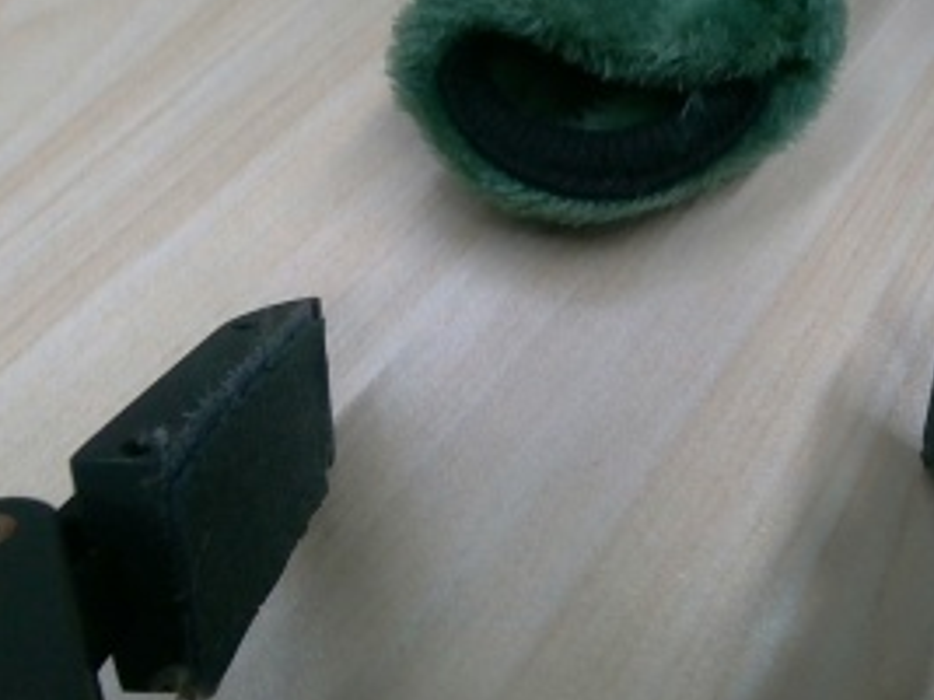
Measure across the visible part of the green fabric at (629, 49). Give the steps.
True span ≈ 6.1 cm
Edge pixels: (393, 49), (841, 49)
Apparent span = 841 - 393 = 448 px
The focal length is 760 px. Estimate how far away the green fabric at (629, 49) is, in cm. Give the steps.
Depth = focal length × true span / apparent span = 760 × 6.1 / 448 = 10.3 cm
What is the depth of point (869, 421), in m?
0.105
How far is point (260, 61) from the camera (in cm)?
13.6
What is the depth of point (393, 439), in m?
0.104
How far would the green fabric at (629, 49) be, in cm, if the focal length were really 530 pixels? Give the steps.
Depth = focal length × true span / apparent span = 530 × 6.1 / 448 = 7.2 cm
